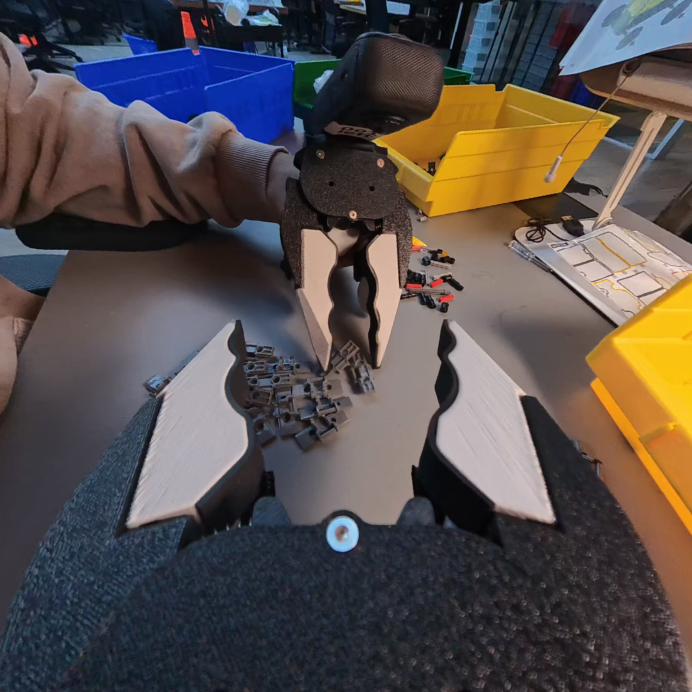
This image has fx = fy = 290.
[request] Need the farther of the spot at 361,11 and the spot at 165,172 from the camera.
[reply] the spot at 361,11
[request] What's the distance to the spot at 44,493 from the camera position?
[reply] ~16.6cm
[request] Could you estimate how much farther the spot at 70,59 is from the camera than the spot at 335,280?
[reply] ~316.3cm
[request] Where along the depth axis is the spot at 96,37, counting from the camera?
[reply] ~383.5cm
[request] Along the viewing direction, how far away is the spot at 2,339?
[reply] ~21.8cm
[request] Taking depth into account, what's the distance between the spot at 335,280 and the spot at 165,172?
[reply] ~18.4cm
